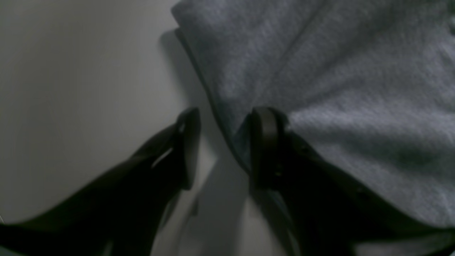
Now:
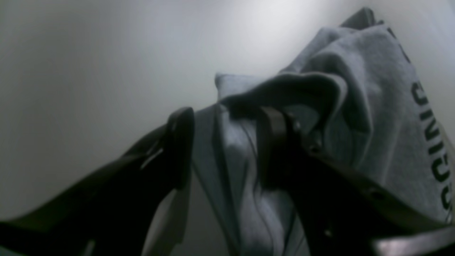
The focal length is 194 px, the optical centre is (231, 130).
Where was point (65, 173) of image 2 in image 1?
[68, 75]
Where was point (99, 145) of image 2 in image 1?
[101, 47]
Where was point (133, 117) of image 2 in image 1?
[138, 15]
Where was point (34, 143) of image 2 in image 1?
[40, 42]
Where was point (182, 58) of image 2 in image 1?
out of view
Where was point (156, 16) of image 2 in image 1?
out of view
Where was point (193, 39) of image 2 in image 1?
out of view
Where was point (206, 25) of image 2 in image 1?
out of view
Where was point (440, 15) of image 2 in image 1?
out of view
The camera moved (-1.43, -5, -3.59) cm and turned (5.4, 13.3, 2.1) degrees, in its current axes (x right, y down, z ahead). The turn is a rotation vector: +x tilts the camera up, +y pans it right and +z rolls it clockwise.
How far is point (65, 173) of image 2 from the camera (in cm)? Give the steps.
In image 1: (68, 75)
Lens distortion: small
With the camera's turn undone = (68, 75) rotated by (-5.4, -13.3, -2.1) degrees = (-26, 90)
Disparity in x = -26 - 65 = -91 px
Pixels from centre = -26 - 231 = -257 px
Depth = (focal length × move right - pixels from centre × move ahead) / disparity = (194 × (-1.43) - (-257) × (-3.59)) / (-91) = (-277.42 - 922.63) / (-91) = -1200.05 / (-91) = 13.2 cm
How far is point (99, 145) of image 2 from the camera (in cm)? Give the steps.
In image 1: (101, 47)
Lens distortion: small
With the camera's turn undone = (101, 47) rotated by (-5.4, -13.3, -2.1) degrees = (26, 59)
Disparity in y = 59 - 145 = -86 px
Pixels from centre = 59 - 130 = -71 px
Depth = (focal length × move down - pixels from centre × move ahead) / disparity = (194 × (-5) - (-71) × (-3.59)) / (-86) = (-970 - 254.89) / (-86) = -1224.89 / (-86) = 14.2 cm
